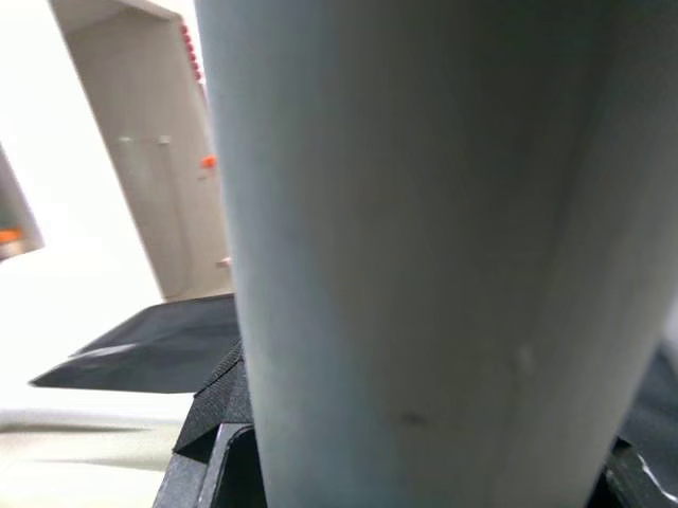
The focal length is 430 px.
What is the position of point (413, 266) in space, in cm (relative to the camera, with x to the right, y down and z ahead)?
(0.8, 0.2, 5.1)

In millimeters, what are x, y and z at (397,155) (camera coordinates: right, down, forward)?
(6, -10, 48)

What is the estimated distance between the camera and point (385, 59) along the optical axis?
46mm

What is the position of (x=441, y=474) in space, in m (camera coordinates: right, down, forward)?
(0.014, 0.032, 0.061)

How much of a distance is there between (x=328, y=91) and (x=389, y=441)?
0.155 ft

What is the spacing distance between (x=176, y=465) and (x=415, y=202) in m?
0.054

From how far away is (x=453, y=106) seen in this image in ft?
0.151

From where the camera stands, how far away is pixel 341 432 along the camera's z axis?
6.1cm

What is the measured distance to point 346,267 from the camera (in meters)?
0.053

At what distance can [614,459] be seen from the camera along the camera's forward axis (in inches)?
2.59

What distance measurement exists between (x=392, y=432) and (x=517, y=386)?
0.018m

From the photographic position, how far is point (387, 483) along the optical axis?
0.205 ft

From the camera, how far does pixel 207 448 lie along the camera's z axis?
68 mm

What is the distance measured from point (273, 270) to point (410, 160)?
2.3cm

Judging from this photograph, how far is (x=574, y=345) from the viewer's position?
5.5 centimetres

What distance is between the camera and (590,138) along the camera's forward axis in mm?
46

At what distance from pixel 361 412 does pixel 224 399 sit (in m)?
0.029

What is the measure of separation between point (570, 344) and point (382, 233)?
2.9cm
